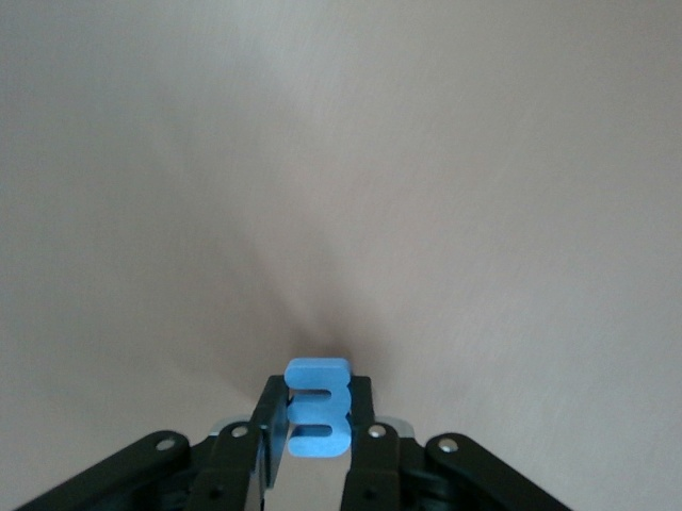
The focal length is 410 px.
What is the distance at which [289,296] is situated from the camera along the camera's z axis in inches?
6.45

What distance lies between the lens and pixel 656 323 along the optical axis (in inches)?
6.66

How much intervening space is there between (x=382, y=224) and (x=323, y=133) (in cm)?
4.2

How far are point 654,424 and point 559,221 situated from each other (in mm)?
95

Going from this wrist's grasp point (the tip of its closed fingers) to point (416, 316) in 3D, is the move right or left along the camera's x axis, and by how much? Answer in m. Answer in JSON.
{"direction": "right", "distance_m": 0.039}

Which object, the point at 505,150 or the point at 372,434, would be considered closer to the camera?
the point at 372,434

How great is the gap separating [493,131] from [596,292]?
78 mm

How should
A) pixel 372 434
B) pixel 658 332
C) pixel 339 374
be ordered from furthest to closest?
pixel 658 332, pixel 339 374, pixel 372 434

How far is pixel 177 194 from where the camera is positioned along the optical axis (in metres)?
0.16

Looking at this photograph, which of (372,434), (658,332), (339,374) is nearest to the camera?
(372,434)

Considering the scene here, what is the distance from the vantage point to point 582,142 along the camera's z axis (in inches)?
6.43

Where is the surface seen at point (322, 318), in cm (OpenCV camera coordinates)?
(-0.9, 2.3, 16.5)

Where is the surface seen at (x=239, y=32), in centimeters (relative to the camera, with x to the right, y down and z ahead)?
(-4.0, -8.7, 15.7)

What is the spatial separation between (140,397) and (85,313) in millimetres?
40

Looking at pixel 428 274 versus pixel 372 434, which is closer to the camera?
pixel 372 434

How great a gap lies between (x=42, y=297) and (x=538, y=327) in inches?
7.81

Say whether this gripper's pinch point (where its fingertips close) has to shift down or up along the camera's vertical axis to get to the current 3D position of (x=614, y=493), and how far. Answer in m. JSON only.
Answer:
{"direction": "down", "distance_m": 0.037}

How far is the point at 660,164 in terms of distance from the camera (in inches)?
6.50

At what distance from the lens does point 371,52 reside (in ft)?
0.52

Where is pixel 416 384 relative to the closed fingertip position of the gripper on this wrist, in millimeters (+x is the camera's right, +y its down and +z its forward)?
(39, -11, 3)

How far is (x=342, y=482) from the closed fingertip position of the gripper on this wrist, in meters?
0.03

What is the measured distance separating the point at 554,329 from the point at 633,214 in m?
0.06

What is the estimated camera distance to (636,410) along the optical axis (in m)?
0.17

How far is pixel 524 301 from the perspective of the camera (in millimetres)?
167

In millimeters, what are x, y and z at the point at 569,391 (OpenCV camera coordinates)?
(93, 54, 170)

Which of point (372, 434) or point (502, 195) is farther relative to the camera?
point (502, 195)

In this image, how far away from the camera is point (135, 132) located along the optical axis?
6.21 inches
